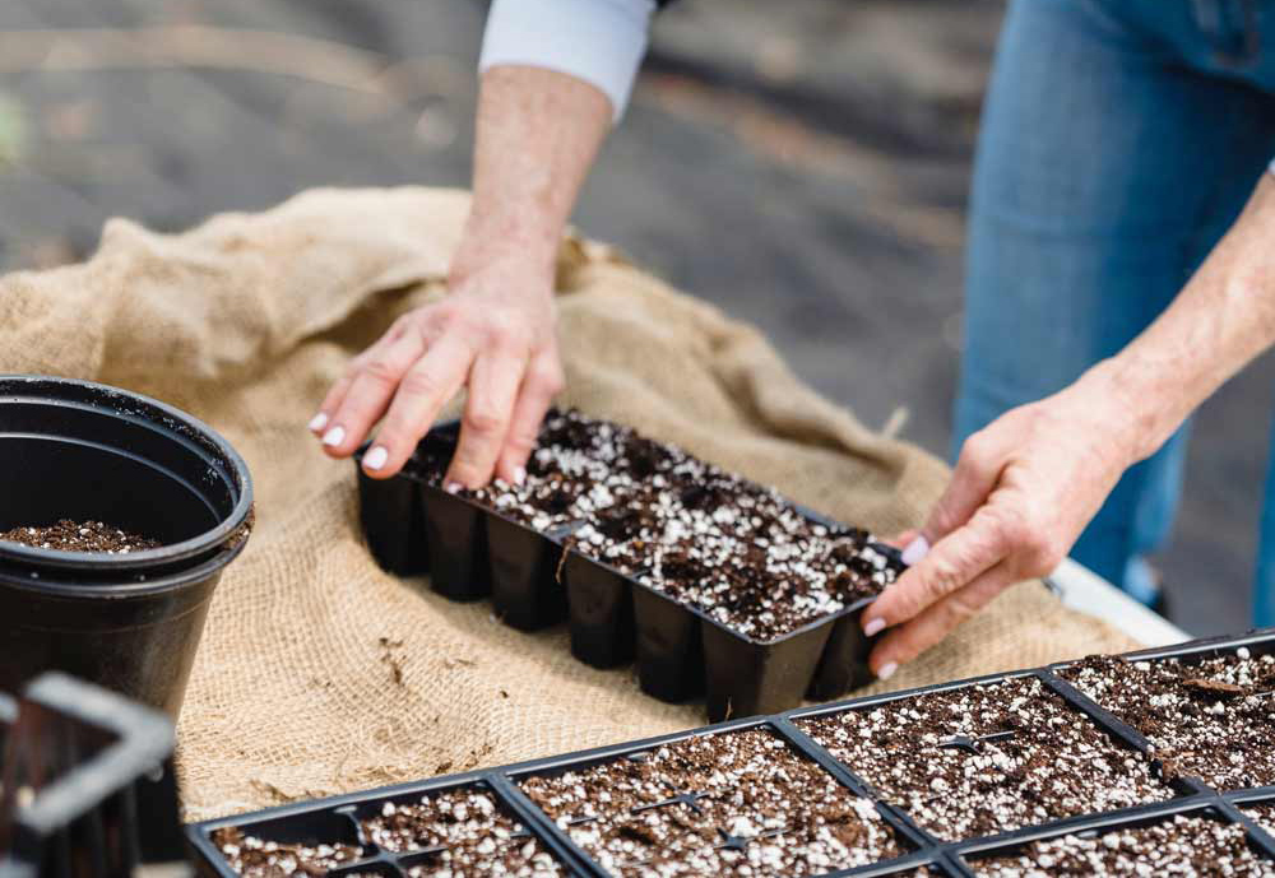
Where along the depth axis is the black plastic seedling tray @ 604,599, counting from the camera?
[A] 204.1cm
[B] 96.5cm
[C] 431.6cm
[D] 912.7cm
B
